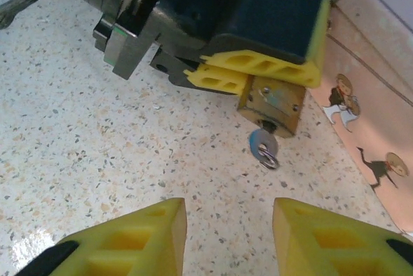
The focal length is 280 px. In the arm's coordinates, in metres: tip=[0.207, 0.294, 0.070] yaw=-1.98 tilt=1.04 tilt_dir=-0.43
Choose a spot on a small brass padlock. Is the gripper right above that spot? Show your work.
Small brass padlock: pixel (272, 104)
Spot straight below the gripper: (225, 239)
Offset right in the image: about 0.019 m
Offset up in the image: about 0.046 m
Image right, in the arm's axes = (cos(yaw), sin(yaw)) = (cos(-1.98), sin(-1.98)) = (-0.398, -0.917)
Image up, in the arm's axes = (-sin(yaw), cos(yaw)) = (0.917, -0.398)
Move = offset right * image right + offset up * image up = 0.019 * (-0.398, -0.917) + 0.046 * (0.917, -0.398) = (0.035, -0.036) m
Target = tip + move = (0.207, 0.294) + (0.035, -0.036) = (0.242, 0.258) m
Length of the move = sqrt(0.035^2 + (-0.036)^2) = 0.050 m
Lined up (within 0.02 m)? 0.050 >= 0.02, so no
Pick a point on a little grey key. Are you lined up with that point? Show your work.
Little grey key: pixel (262, 143)
Spot straight below the gripper: (225, 239)
Offset right in the image: about 0.015 m
Offset up in the image: about 0.033 m
Image right, in the arm's axes = (cos(yaw), sin(yaw)) = (cos(-1.98), sin(-1.98)) = (-0.398, -0.917)
Image up, in the arm's axes = (-sin(yaw), cos(yaw)) = (0.917, -0.398)
Move = offset right * image right + offset up * image up = 0.015 * (-0.398, -0.917) + 0.033 * (0.917, -0.398) = (0.024, -0.027) m
Target = tip + move = (0.207, 0.294) + (0.024, -0.027) = (0.231, 0.267) m
Length of the move = sqrt(0.024^2 + (-0.027)^2) = 0.036 m
Lined up (within 0.02 m)? 0.036 >= 0.02, so no
